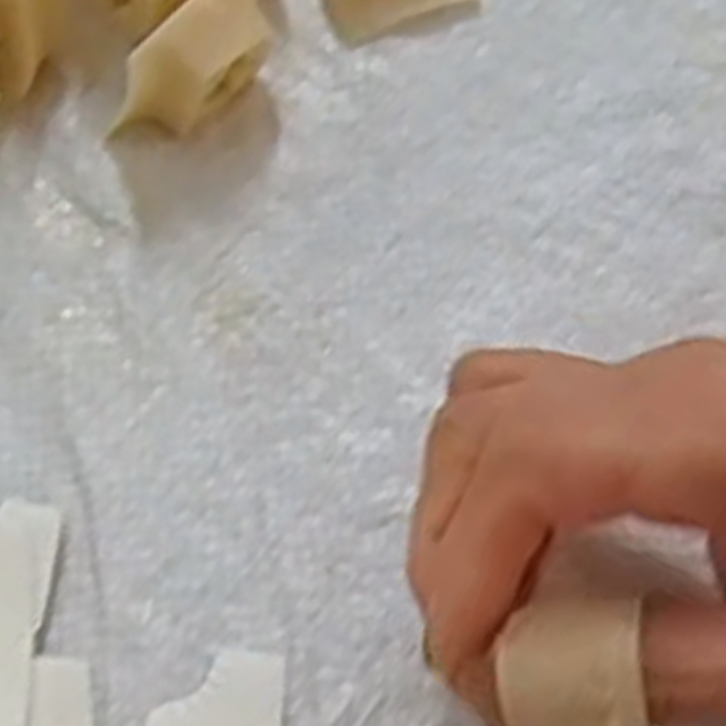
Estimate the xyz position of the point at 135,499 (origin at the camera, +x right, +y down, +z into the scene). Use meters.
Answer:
(-0.049, 0.029, 0.313)

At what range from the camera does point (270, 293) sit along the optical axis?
0.34 meters

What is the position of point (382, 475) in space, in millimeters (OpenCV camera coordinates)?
(4, 25, 315)

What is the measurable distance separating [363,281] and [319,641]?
8.6cm

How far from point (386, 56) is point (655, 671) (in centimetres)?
18.9

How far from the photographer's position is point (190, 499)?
1.028ft

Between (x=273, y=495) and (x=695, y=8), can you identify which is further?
(x=695, y=8)

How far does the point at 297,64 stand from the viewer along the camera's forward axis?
361 millimetres

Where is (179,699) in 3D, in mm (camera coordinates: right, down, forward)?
(-37, 68, 294)

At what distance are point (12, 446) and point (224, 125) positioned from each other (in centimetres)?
9.6

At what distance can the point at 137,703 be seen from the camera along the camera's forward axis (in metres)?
0.29

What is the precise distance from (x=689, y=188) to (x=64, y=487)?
16.4cm

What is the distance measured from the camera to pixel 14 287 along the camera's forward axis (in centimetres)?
33.4

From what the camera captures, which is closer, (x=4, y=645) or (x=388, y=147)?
(x=4, y=645)

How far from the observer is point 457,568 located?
23.1 cm

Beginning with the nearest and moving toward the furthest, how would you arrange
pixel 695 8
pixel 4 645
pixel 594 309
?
pixel 4 645, pixel 594 309, pixel 695 8

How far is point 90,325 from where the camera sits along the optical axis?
1.083ft

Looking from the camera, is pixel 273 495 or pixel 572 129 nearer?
pixel 273 495

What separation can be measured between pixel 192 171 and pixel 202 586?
0.10 metres

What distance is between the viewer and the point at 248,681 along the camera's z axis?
294mm

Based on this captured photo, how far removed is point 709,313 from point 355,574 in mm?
102

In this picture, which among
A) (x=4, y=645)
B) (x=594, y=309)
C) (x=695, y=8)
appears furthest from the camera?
(x=695, y=8)

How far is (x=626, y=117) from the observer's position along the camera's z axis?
0.35 meters
